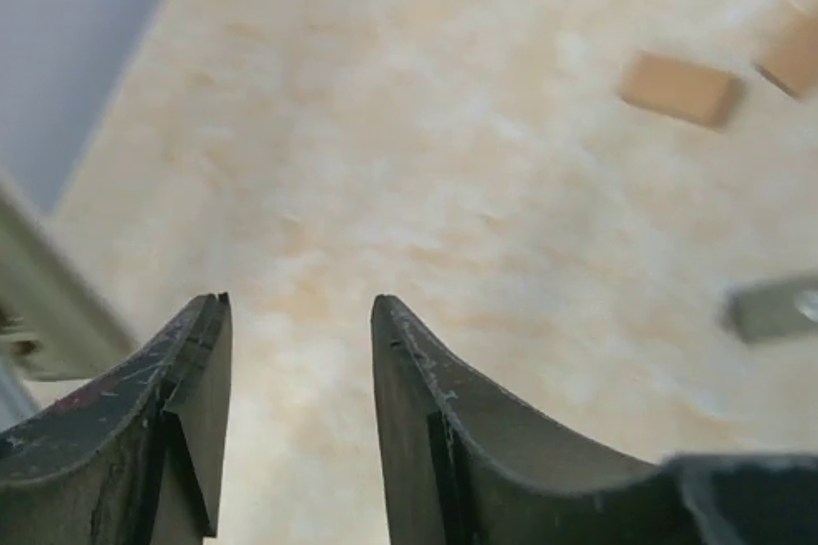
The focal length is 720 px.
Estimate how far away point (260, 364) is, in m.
0.48
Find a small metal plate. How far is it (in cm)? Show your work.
Location: (817, 303)
Endpoints: (804, 276), (815, 332)
Size in the image = √((815 - 804)² + (332 - 276)²) = 57 px
True size ≈ 2.3 cm
Distance from the camera = focal length · true size / size in the image = 720 · 2.3 / 57 = 29.1 cm
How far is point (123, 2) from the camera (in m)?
0.77
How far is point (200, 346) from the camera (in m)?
0.11
